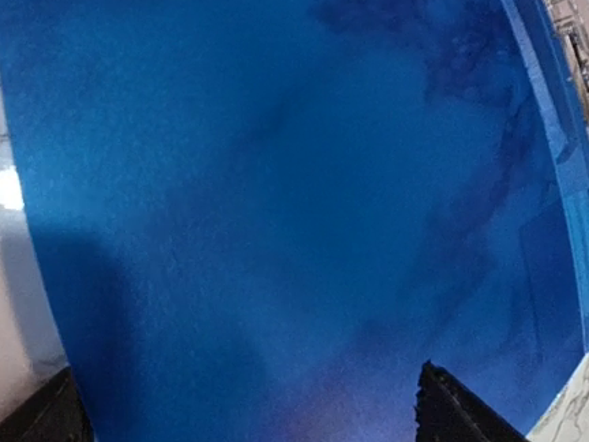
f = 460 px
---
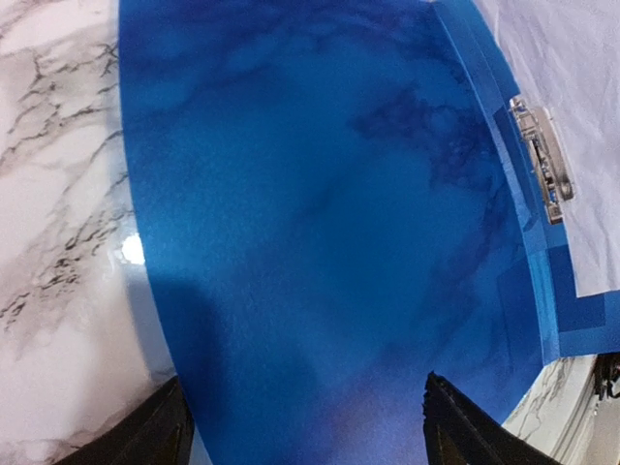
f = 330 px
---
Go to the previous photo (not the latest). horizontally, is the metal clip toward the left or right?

right

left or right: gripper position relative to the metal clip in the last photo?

left

